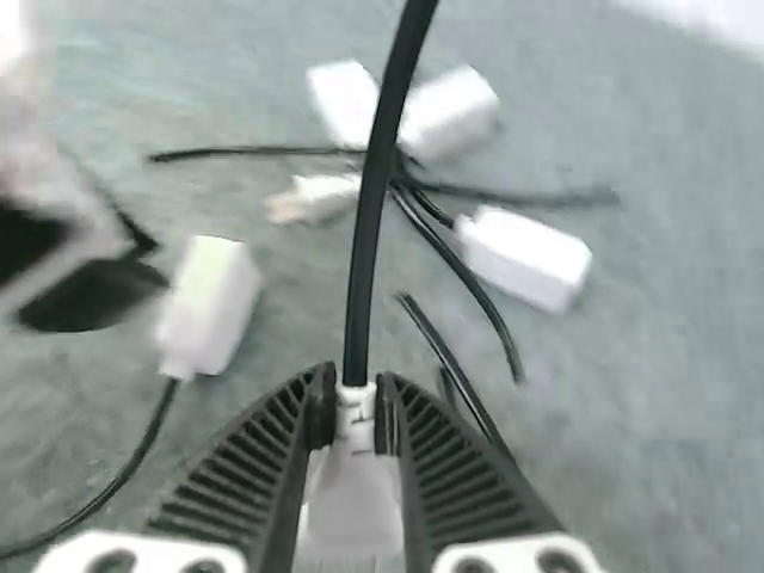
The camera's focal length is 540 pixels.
If this image were rotated 180 degrees, on which side of the white two-prong plug would the outer socket block at (x=525, y=257) be, left or right?
left
In a list sorted by increasing x-coordinate, would an object exactly at the image centre come before or after the outer socket block at (x=525, y=257)?
before
A horizontal line sweeps down the photo from the top edge. Which of the outer socket block at (x=525, y=257) or the white two-prong plug does it touch first?
the outer socket block
To crop the outer socket block at (x=525, y=257) out of the photo while keeping the white two-prong plug, which edge should you trim from: bottom or top?
top
Pulled directly away from the camera, would the white two-prong plug lead the way ahead of the outer socket block at (x=525, y=257)?
no
